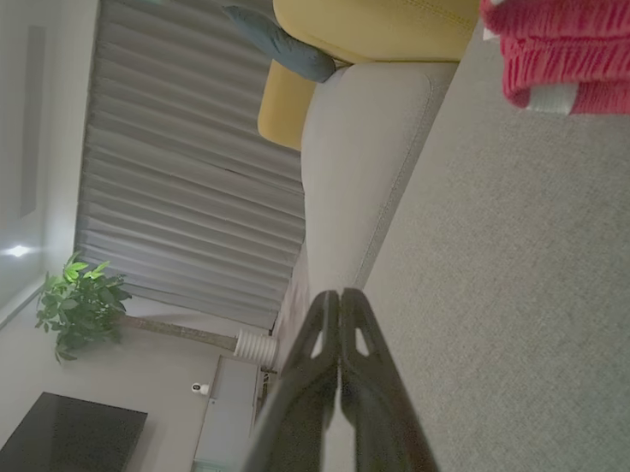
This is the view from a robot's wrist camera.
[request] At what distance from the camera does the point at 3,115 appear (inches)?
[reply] 123.5
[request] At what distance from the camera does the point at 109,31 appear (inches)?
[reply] 139.7
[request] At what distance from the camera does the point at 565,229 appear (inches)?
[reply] 7.5
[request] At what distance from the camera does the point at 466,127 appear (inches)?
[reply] 12.9
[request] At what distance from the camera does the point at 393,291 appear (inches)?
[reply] 14.6
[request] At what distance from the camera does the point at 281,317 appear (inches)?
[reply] 161.4
